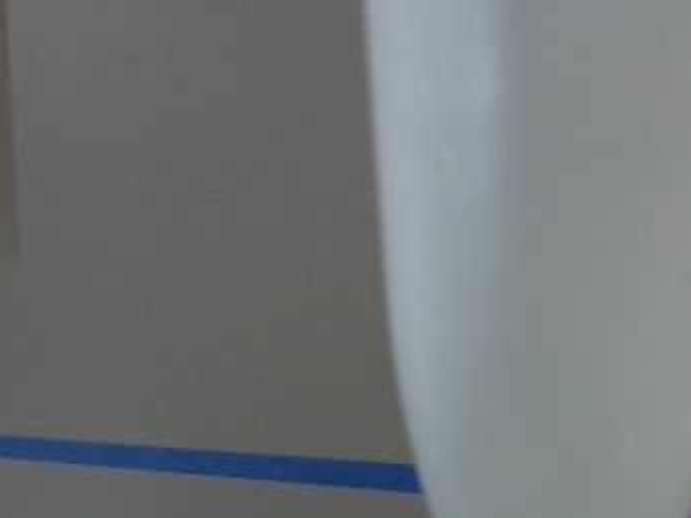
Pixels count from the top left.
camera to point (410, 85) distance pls It's 14.8 centimeters away.
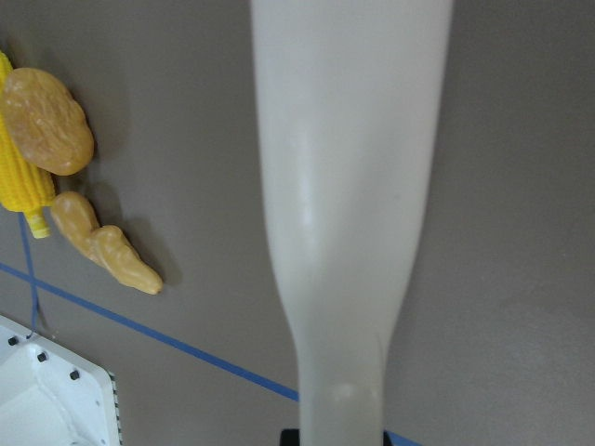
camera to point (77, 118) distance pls It's 38.0 centimeters away.
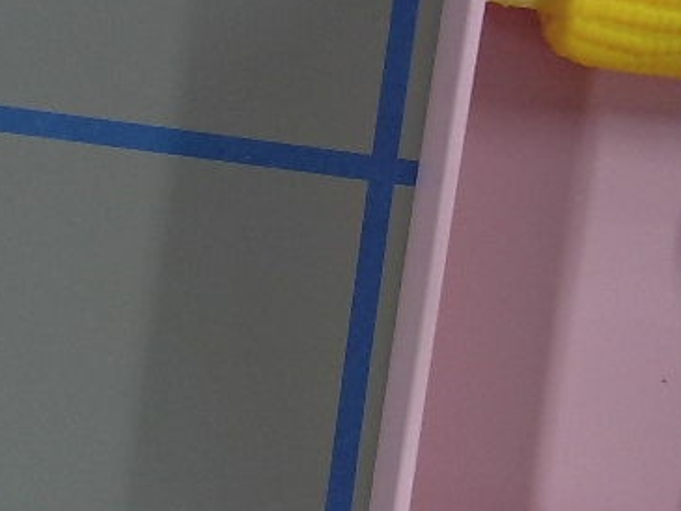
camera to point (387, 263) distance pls It's 33.4 centimeters away.
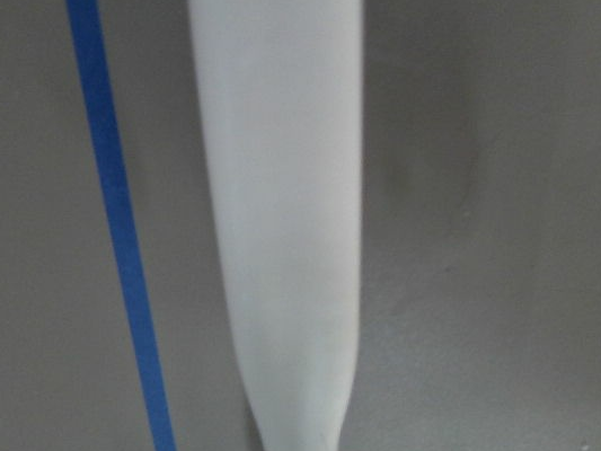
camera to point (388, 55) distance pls It's 16.8 centimeters away.
